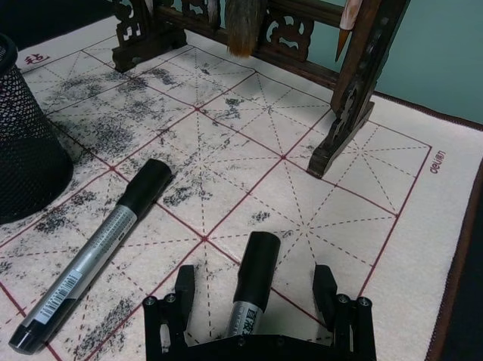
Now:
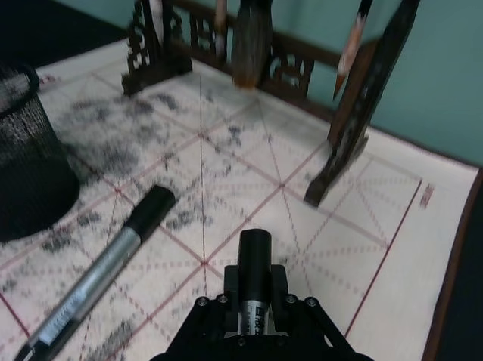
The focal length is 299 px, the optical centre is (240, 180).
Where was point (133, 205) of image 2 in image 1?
[128, 182]
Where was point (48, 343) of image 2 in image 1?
[45, 323]
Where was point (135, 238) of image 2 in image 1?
[131, 216]
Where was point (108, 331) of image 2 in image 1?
[107, 310]
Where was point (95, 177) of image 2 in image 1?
[89, 156]
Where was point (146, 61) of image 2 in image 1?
[137, 33]
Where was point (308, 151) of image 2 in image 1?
[310, 121]
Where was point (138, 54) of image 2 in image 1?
[129, 27]
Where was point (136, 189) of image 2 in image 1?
[131, 166]
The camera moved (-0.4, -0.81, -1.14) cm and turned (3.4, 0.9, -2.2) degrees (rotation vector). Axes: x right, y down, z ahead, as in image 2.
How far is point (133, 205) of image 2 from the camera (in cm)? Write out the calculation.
In image 1: (128, 182)
Lens distortion: small
With the camera's turn undone = (128, 182) rotated by (-3.4, -0.9, 2.2) degrees = (122, 195)
Disparity in x = 122 - 133 = -11 px
Pixels from centre = 122 - 240 = -118 px
Depth = (focal length · move right - pixels from centre · move ahead) / disparity = (299 · (-0.4) - (-118) · (-1.14)) / (-11) = (-119.6 - 134.52) / (-11) = -254.12 / (-11) = 23.1 cm
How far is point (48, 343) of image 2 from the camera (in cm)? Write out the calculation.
In image 1: (45, 323)
Lens distortion: small
With the camera's turn undone = (45, 323) rotated by (-3.4, -0.9, 2.2) degrees = (26, 339)
Disparity in x = 26 - 48 = -22 px
Pixels from centre = 26 - 240 = -214 px
Depth = (focal length · move right - pixels from centre · move ahead) / disparity = (299 · (-0.4) - (-214) · (-1.14)) / (-22) = (-119.6 - 243.96) / (-22) = -363.56 / (-22) = 16.5 cm
